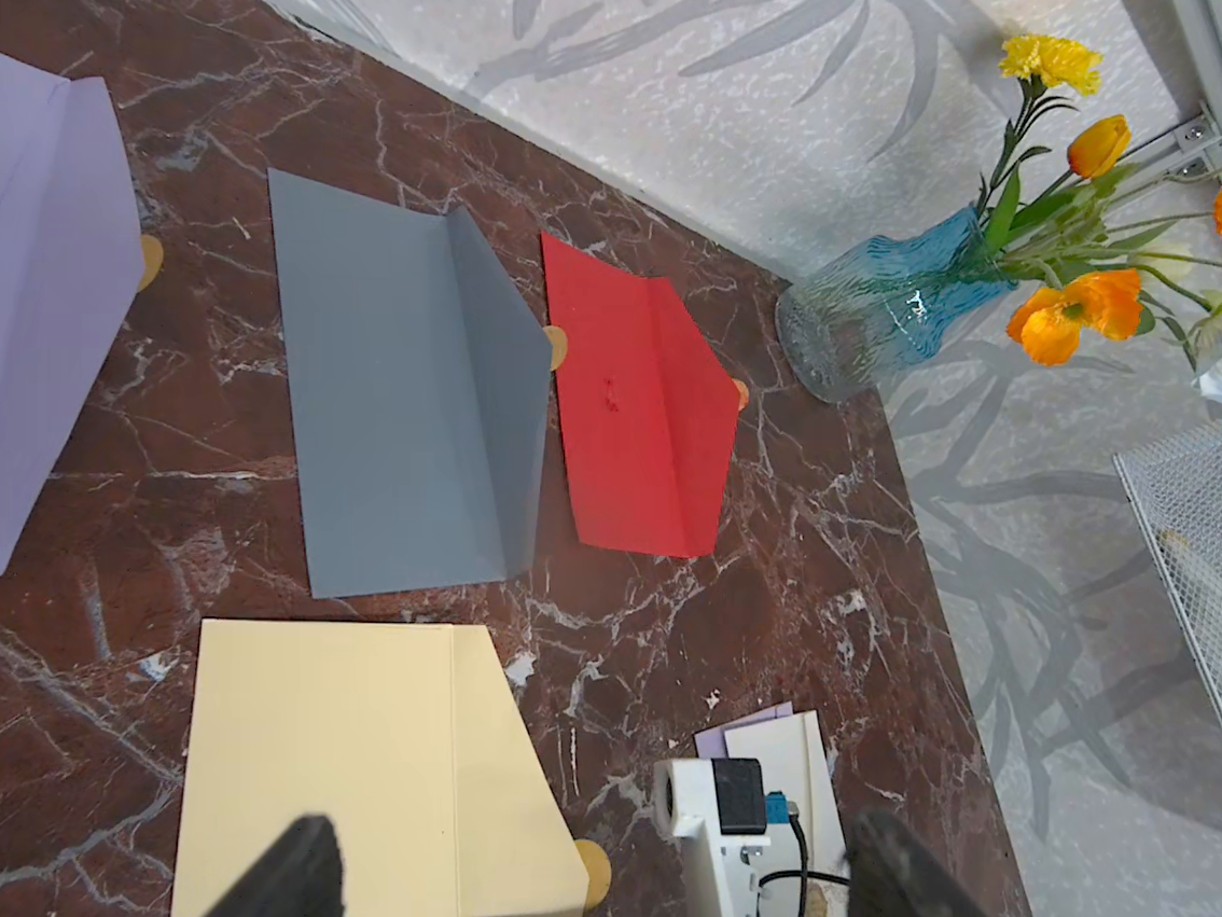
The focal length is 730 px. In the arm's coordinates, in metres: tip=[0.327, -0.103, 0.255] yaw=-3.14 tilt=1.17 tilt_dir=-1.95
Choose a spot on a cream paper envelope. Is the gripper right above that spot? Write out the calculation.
Cream paper envelope: pixel (358, 723)
Spot straight below the gripper: (131, 891)
Gap right in the image: about 0.071 m
Gap up in the image: about 0.061 m
Image right, in the arm's axes = (cos(yaw), sin(yaw)) = (cos(-3.14), sin(-3.14)) = (-1.000, -0.002)
Image up, in the arm's axes = (-sin(yaw), cos(yaw)) = (0.002, -1.000)
Move = gap right * image right + gap up * image up = 0.071 * (-1.000, -0.002) + 0.061 * (0.002, -1.000) = (-0.071, -0.061) m
Goal = tip + move = (0.327, -0.103) + (-0.071, -0.061) = (0.256, -0.164) m
Distance to move = sqrt((-0.071)^2 + (-0.061)^2) = 0.094 m
Lined up (within 0.02 m)? 0.094 >= 0.02, so no
